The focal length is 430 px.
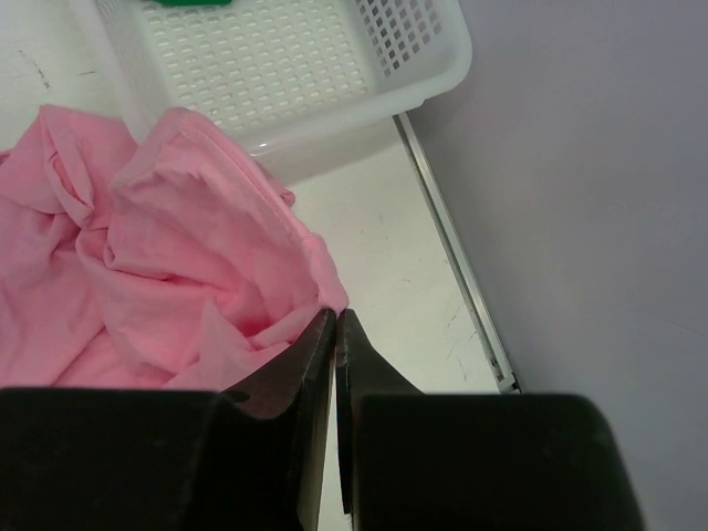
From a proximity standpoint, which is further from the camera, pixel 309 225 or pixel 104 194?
pixel 309 225

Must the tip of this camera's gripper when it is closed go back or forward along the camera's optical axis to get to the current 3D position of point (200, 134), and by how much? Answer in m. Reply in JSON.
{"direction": "forward", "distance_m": 0.034}

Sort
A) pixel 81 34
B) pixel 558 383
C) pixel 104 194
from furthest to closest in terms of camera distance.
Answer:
pixel 558 383
pixel 81 34
pixel 104 194

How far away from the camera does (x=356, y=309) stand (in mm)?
411

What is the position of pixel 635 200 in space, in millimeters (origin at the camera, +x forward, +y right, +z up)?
(302, 198, 50)

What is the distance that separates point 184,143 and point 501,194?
0.313 meters

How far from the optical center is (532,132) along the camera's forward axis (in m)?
0.353

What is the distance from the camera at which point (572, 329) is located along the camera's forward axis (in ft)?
1.334

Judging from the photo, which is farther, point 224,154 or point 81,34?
point 81,34

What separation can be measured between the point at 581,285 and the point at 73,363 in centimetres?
41.9

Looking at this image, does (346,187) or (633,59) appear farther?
(346,187)

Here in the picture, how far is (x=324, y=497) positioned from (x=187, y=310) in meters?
0.237

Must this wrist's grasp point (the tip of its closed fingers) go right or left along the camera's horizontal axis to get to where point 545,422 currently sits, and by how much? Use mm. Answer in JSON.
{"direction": "right", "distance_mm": 21}

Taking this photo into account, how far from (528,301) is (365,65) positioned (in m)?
0.286

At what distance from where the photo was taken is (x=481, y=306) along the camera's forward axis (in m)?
0.477

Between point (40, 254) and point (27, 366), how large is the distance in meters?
0.083

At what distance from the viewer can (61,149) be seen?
305 mm

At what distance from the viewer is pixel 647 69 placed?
261mm

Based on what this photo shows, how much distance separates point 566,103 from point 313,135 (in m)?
0.188

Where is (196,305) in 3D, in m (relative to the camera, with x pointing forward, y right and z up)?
(0.298, -0.109, -0.023)

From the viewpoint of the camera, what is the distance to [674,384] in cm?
33.8

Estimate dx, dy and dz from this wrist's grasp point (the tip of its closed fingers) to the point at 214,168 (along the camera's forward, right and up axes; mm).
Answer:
(36, -54, 61)

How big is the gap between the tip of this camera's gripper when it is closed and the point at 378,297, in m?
0.272

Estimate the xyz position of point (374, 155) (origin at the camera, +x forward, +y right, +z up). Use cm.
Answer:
(42.6, 2.0, 11.5)

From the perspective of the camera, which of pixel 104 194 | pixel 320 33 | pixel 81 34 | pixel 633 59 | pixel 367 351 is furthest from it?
pixel 320 33

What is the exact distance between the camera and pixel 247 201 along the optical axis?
0.184 metres

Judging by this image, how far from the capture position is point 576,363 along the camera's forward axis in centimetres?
41.9
